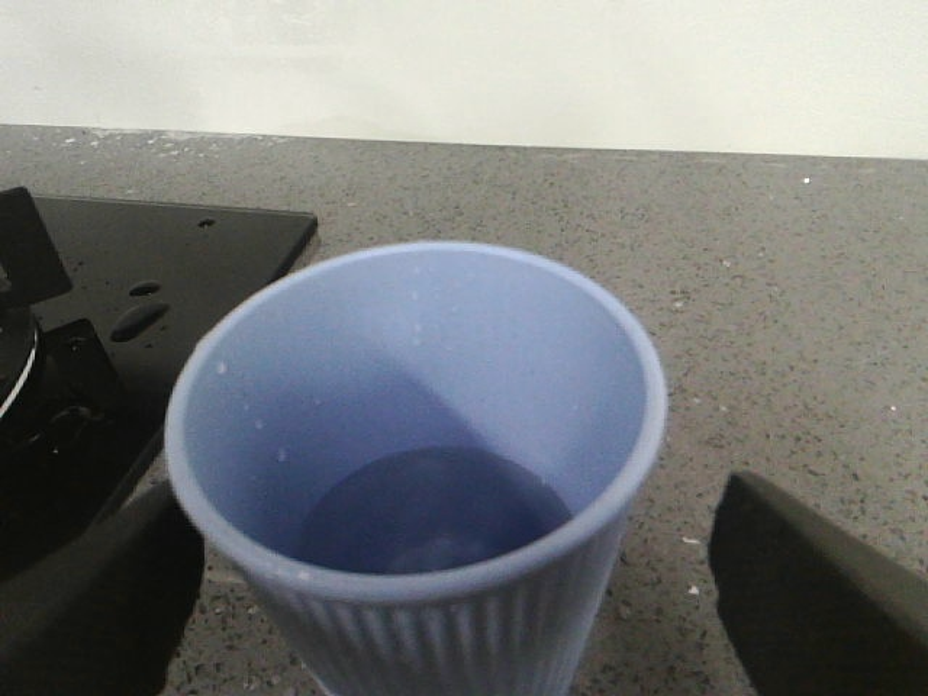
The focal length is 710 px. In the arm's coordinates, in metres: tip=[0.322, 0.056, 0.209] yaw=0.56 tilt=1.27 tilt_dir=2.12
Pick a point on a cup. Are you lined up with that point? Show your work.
Cup: at (382, 351)
Where the gripper would land if lowered straight down: below the image
Error right in the image ≈ -0.017 m
Error up in the image ≈ 0.029 m
Image right, in the arm's axes = (cos(yaw), sin(yaw)) = (cos(0.56), sin(0.56)) = (0.847, 0.531)
Image up, in the arm's axes = (-sin(yaw), cos(yaw)) = (-0.531, 0.847)
Move = error right × image right + error up × image up = -0.017 × (0.847, 0.531) + 0.029 × (-0.531, 0.847) = (-0.030, 0.016) m
Target = tip + move = (0.322, 0.056) + (-0.030, 0.016) = (0.292, 0.072) m
Length of the move = √((-0.030)² + 0.016²) = 0.034 m
Lined up (within 0.02 m)? 0.034 ≥ 0.02, so no
